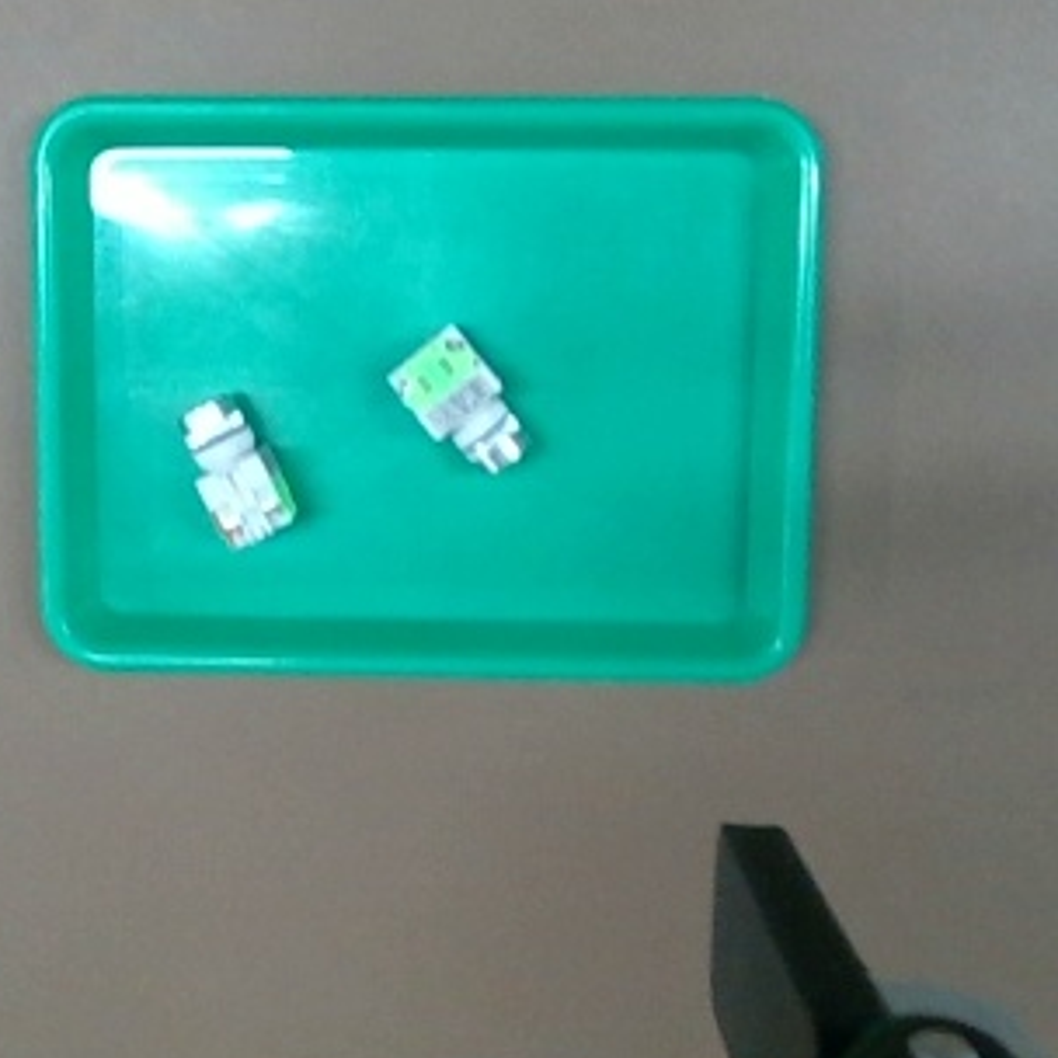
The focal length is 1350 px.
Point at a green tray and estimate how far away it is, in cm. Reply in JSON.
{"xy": [248, 248], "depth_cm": 60.4}
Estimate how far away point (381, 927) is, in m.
0.638
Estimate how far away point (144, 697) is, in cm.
62.8
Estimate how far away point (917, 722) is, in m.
0.620
